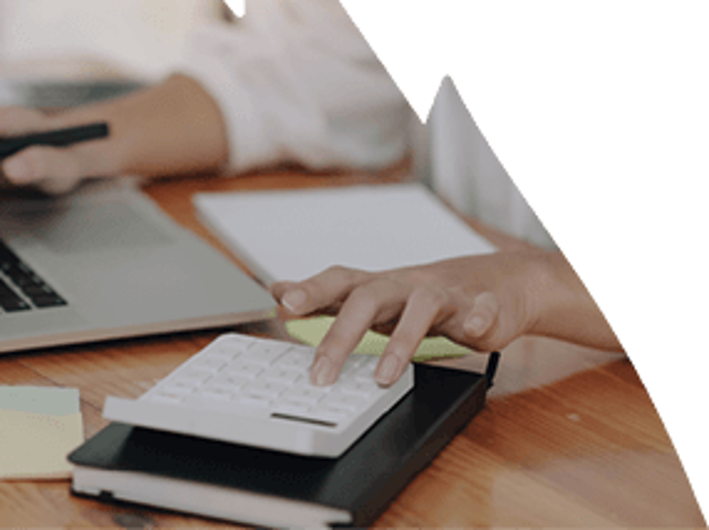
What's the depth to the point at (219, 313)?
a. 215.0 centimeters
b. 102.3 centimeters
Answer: b
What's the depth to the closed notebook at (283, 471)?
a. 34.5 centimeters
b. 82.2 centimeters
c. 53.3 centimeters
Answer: b
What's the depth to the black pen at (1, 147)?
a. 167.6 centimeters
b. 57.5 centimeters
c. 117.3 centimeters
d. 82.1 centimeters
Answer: c
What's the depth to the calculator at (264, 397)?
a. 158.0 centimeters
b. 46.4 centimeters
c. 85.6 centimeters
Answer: c
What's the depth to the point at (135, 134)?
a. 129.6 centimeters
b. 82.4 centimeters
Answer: a
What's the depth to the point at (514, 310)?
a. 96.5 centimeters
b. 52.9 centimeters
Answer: a
